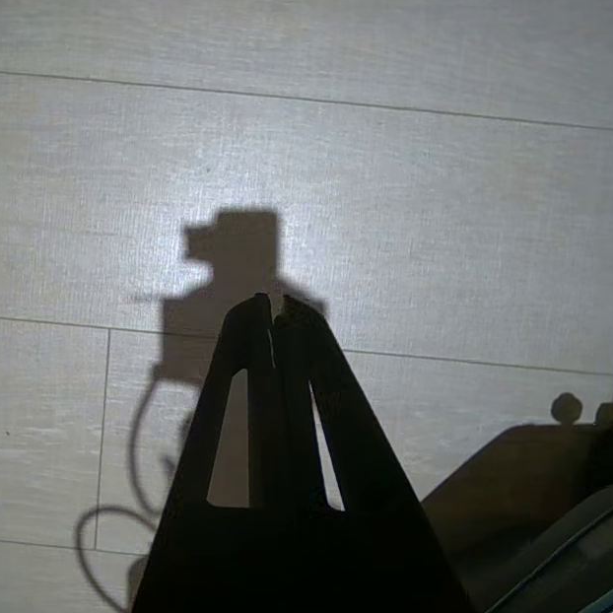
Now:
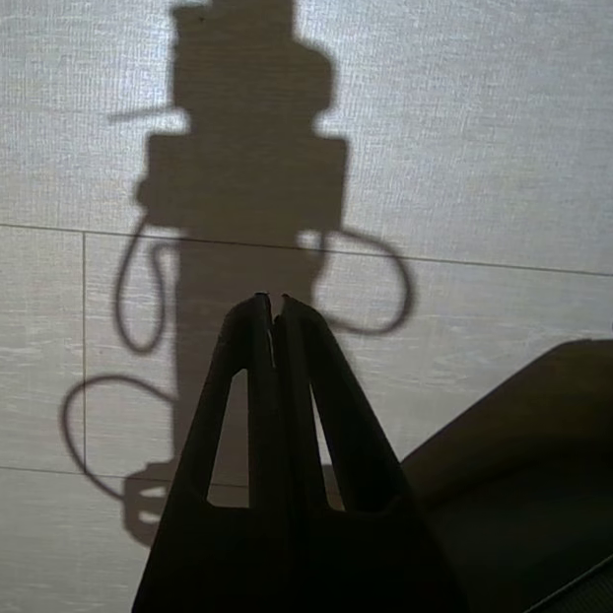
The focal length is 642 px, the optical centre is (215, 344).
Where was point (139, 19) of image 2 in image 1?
[162, 169]
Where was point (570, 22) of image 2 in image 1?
[480, 175]
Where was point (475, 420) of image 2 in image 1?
[443, 498]
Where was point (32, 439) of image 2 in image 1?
[50, 513]
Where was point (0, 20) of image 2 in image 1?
[58, 169]
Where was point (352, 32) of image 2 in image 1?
[320, 180]
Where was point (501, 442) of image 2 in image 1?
[468, 520]
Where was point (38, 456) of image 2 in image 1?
[54, 531]
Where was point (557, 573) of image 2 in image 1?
[504, 585]
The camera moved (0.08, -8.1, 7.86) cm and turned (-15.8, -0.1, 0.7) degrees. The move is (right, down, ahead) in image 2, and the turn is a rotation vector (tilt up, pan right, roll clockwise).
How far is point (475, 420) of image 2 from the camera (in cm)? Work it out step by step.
In image 1: (443, 498)
Lens distortion: small
Corrected for the turn = (443, 498) rotated by (15.8, 0.1, -0.7) degrees = (439, 315)
Parallax in y = 315 − 420 = -105 px
Pixels from centre = 315 − 344 = -29 px
Depth = (focal length × move down − pixels from centre × move ahead) / parallax = (642 × (-8.1) − (-29) × 7.86) / (-105) = (-5200.2 − (-227.94)) / (-105) = -4972.26 / (-105) = 47.4 cm
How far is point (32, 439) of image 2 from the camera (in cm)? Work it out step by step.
In image 1: (50, 513)
Lens distortion: small
Corrected for the turn = (50, 513) rotated by (15.8, 0.1, -0.7) degrees = (58, 334)
Parallax in y = 334 − 439 = -105 px
Pixels from centre = 334 − 344 = -10 px
Depth = (focal length × move down − pixels from centre × move ahead) / parallax = (642 × (-8.1) − (-10) × 7.86) / (-105) = (-5200.2 − (-78.6)) / (-105) = -5121.6 / (-105) = 48.8 cm
